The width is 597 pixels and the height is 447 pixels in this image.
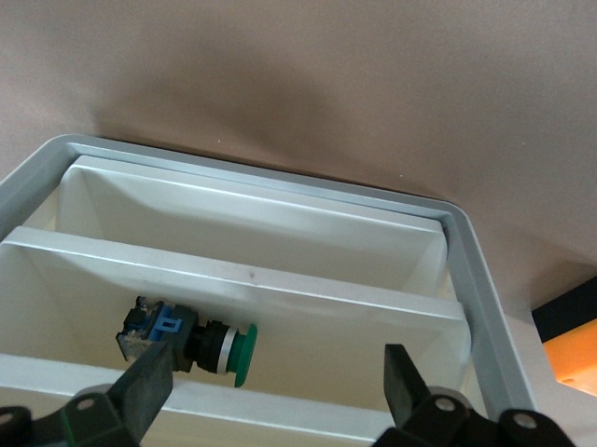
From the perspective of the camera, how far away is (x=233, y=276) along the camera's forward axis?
19.3cm

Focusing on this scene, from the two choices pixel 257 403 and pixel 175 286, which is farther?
pixel 175 286

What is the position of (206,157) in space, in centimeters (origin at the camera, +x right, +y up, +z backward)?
(-6.7, 4.9, -25.5)

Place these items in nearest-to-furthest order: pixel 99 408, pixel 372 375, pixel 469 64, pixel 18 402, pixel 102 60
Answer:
pixel 99 408 < pixel 18 402 < pixel 469 64 < pixel 102 60 < pixel 372 375

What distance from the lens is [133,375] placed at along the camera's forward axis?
0.121 m

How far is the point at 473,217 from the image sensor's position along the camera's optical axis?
10.31 inches

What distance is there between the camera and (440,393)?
12.1 cm

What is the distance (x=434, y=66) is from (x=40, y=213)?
0.786 ft

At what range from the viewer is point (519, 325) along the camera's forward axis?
34.5 centimetres

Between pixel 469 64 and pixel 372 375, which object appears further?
pixel 372 375

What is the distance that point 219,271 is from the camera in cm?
19.3

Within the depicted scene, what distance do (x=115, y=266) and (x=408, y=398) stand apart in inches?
6.23

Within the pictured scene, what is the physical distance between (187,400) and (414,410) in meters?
0.092

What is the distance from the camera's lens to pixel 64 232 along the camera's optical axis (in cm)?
23.5

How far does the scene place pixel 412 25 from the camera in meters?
0.181

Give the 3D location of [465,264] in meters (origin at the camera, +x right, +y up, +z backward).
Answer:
(0.102, -0.023, -0.223)

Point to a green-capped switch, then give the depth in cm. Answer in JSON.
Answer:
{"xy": [191, 342], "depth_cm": 21.5}

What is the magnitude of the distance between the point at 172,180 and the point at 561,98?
23.6 cm
